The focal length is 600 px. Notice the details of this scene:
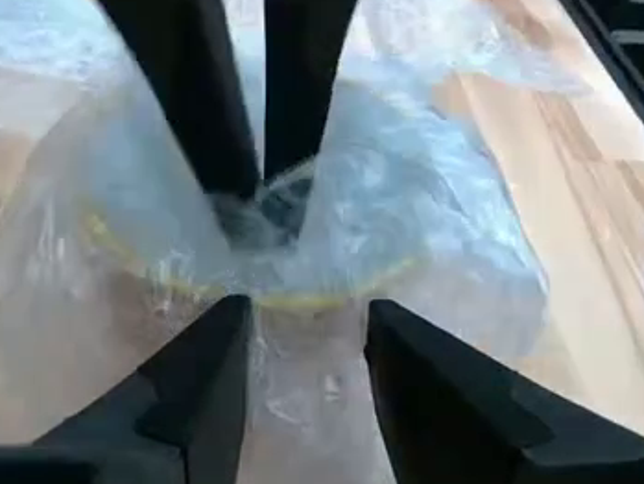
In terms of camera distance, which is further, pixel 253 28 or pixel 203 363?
pixel 253 28

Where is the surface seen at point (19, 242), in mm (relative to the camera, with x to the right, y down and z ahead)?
(-122, 1, 230)

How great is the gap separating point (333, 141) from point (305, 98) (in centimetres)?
3.9

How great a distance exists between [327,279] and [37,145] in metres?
0.201

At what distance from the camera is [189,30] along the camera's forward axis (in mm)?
100

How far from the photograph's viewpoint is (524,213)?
27.4cm

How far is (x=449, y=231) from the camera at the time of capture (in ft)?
0.444

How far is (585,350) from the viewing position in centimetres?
23.4

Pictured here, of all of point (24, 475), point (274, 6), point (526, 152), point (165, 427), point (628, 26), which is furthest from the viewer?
point (628, 26)

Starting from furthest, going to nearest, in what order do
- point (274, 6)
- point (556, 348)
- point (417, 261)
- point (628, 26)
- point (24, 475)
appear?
point (628, 26)
point (556, 348)
point (417, 261)
point (274, 6)
point (24, 475)

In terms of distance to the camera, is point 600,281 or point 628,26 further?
point 628,26

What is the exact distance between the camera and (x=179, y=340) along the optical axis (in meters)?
0.084

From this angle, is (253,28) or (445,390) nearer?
(445,390)

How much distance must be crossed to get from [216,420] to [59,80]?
0.896ft

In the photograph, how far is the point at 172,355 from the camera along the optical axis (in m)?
0.079

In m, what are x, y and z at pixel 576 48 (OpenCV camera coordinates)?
(0.147, -0.113, 0.359)

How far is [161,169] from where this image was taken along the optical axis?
0.135m

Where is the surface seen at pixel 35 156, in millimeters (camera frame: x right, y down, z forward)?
(-131, -39, 261)

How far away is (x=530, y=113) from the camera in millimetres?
318

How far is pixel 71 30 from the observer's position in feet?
1.022

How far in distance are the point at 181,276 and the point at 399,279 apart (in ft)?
0.149

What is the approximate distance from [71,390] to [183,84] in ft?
0.439

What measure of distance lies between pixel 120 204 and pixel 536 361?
0.542 feet
